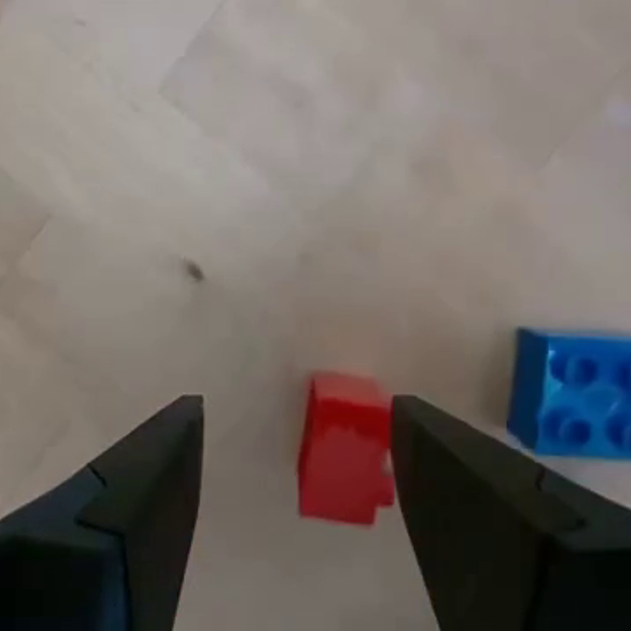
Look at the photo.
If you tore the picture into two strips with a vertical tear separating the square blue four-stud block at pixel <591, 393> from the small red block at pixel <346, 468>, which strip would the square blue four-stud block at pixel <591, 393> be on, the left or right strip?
Right.
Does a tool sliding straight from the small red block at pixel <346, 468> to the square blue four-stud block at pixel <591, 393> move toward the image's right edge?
Yes.
